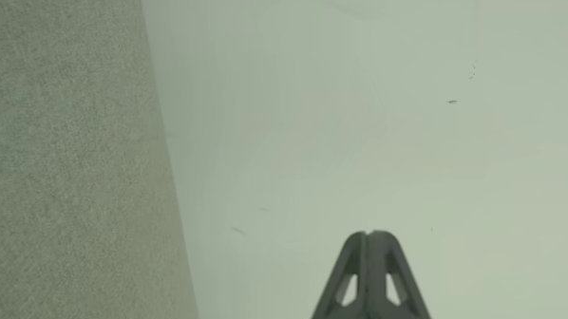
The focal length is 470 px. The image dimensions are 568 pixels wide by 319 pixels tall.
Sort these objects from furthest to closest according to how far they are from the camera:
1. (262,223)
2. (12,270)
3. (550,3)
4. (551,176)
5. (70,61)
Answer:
(262,223) > (551,176) > (550,3) > (70,61) > (12,270)

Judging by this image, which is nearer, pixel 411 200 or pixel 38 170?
pixel 38 170

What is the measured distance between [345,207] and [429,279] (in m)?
0.149

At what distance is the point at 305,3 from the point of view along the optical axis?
1.461 feet

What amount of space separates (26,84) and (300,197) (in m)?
0.367

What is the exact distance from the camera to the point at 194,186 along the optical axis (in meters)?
0.559

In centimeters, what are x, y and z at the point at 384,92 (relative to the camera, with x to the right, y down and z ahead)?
(10.1, -6.9, 46.8)

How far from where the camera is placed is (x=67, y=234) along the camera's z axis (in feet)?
0.756

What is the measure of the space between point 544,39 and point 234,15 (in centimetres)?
29.7

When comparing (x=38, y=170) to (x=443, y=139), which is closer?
(x=38, y=170)

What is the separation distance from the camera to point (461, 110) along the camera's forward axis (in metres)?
0.460

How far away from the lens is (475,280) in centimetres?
54.8

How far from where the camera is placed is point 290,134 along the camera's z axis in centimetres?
50.8

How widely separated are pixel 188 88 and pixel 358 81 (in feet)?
0.575

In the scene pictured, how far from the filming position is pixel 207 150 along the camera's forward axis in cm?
53.4

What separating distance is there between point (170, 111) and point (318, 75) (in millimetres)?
164

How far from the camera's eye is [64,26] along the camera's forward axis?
22.8 cm

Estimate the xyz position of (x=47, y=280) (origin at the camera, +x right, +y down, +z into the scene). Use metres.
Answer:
(-0.103, 0.054, 0.216)

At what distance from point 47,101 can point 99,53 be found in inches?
2.05

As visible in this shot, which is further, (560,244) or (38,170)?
(560,244)

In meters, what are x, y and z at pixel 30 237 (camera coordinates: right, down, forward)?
(-0.103, 0.033, 0.205)

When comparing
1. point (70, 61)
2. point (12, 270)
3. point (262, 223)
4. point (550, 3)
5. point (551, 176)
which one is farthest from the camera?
point (262, 223)

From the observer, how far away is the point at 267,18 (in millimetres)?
458
